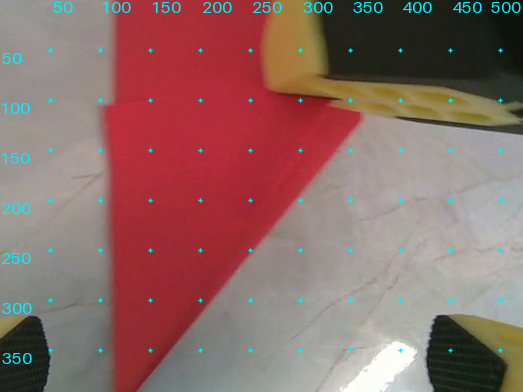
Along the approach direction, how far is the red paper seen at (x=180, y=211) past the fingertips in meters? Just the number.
0.066

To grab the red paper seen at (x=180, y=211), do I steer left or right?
left

